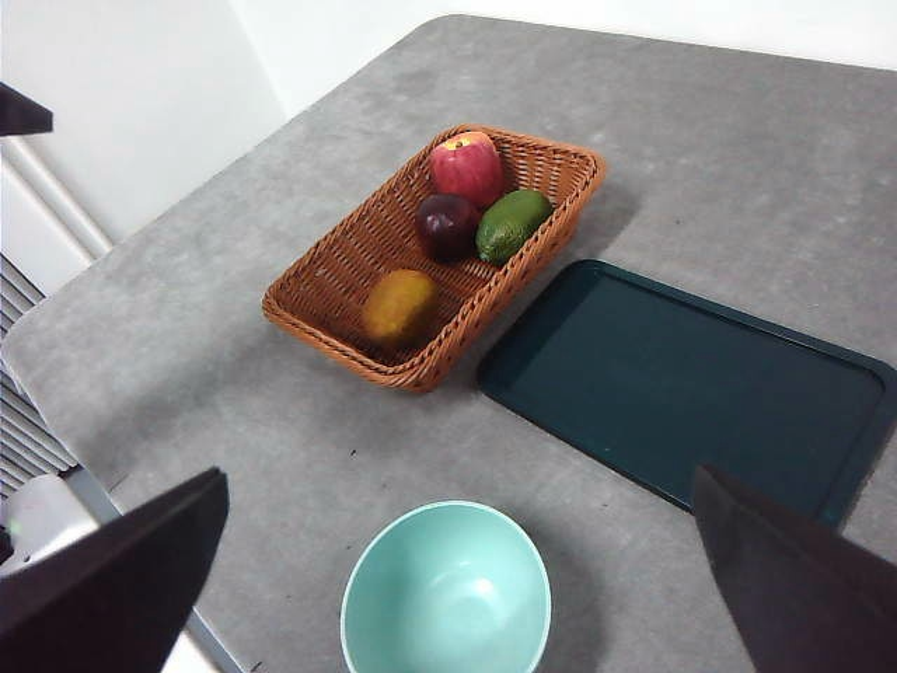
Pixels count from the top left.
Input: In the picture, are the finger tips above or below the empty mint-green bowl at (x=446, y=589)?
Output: Above.
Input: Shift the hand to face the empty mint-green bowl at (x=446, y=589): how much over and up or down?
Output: Left: 0.9 centimeters; down: 22.7 centimeters.
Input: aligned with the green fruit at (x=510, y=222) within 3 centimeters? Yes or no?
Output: No.
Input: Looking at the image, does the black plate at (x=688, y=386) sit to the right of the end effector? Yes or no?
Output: Yes.
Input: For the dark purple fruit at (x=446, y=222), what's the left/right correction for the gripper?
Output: Left: 1.2 centimeters.
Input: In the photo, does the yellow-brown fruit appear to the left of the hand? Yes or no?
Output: Yes.
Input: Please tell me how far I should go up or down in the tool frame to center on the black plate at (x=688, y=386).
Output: Down: 12.8 centimeters.
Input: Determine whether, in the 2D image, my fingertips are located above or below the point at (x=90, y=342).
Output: Below.
